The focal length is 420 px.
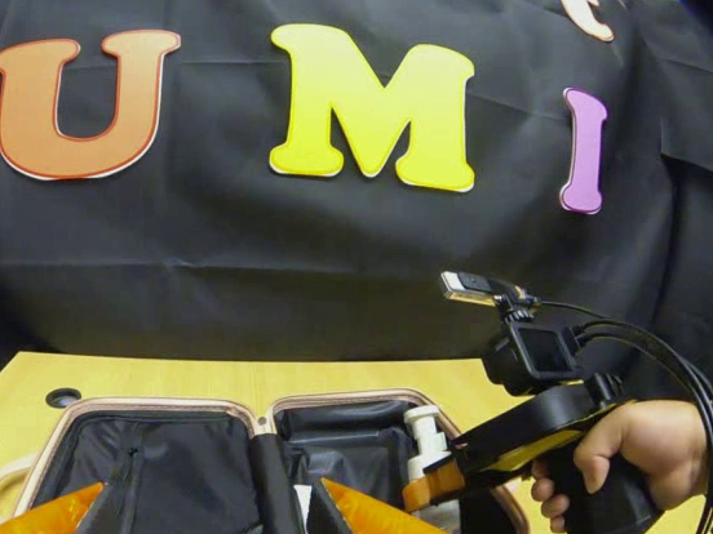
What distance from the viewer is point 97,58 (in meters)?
0.47

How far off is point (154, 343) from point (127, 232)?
8.47 inches

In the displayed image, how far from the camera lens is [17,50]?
0.42 metres

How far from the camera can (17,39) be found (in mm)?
415

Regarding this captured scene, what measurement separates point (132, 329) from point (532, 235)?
751 millimetres

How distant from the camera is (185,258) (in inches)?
22.72

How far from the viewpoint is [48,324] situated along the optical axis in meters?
0.54

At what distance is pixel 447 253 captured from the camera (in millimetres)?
701

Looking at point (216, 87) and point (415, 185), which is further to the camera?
point (415, 185)

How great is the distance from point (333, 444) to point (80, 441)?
292 mm

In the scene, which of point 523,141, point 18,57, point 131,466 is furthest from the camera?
point 523,141

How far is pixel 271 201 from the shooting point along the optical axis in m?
0.59

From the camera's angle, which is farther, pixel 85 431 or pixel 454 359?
pixel 454 359

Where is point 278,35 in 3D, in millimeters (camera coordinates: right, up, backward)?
(-82, 411, -545)

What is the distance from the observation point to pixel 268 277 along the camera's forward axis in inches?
24.43

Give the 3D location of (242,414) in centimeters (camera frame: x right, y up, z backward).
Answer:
(-12.0, -18.5, -41.4)

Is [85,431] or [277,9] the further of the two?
[277,9]

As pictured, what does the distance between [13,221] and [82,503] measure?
1.975 feet

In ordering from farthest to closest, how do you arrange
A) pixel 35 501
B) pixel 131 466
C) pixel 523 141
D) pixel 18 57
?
pixel 523 141
pixel 18 57
pixel 131 466
pixel 35 501

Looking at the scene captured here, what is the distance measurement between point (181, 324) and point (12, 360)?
0.31 meters

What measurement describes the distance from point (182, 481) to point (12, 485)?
7.44 inches

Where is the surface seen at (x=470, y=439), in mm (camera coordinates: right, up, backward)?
(86, -125, -253)

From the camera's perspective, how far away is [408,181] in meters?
0.65
